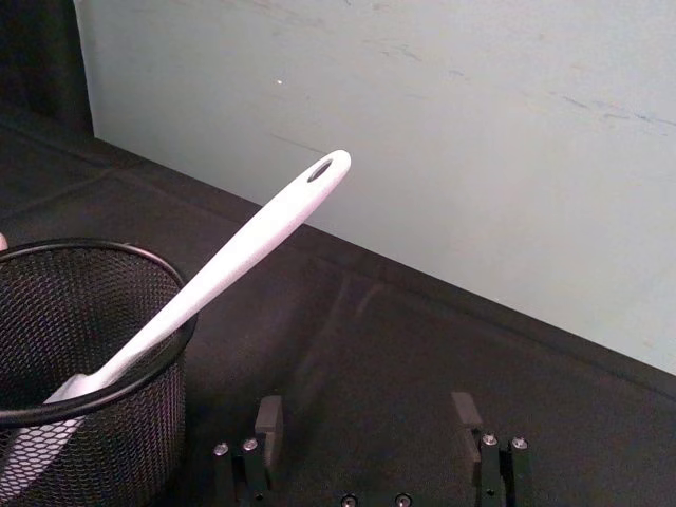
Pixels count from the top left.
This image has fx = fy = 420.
Say how much deeper point (113, 18) sits than point (389, 325). 408 mm
Give me the range from the camera to point (265, 148). 752 mm
What's the extra depth of point (494, 130) beyond point (268, 374)? 322 mm
Kindly provide the distance between point (265, 148) and point (329, 100). 155 mm
Guess how far point (388, 385) is from the lens. 287 mm
How far from the camera would you say point (329, 100) is? 666 mm
Point (388, 385) is how far from point (268, 374)? 82 mm
